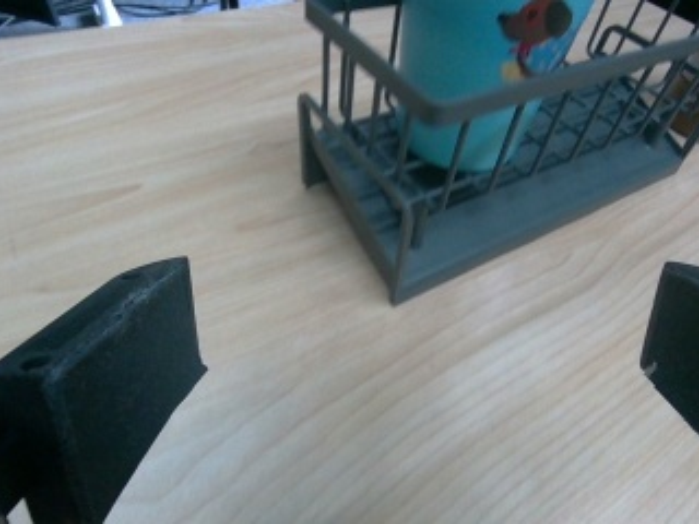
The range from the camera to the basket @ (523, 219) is 24.2 centimeters.
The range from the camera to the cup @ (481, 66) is 17.1 centimeters.
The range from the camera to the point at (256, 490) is 16.7 centimeters.
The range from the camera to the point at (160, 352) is 7.7 centimeters.
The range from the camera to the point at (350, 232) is 25.0 centimeters.
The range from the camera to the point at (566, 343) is 21.2 centimeters.
